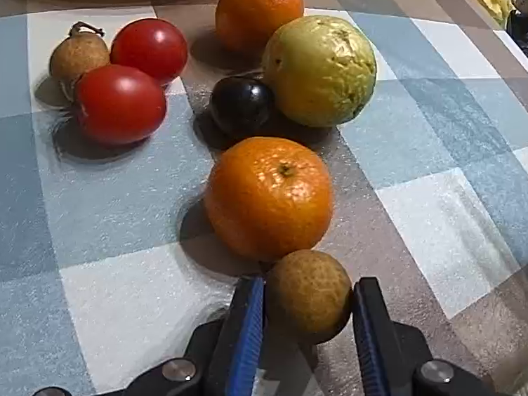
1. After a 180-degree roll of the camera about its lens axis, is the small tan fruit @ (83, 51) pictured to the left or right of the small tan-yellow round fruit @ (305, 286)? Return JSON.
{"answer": "right"}
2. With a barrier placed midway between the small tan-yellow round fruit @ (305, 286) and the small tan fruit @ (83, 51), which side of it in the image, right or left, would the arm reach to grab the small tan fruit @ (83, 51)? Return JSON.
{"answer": "left"}
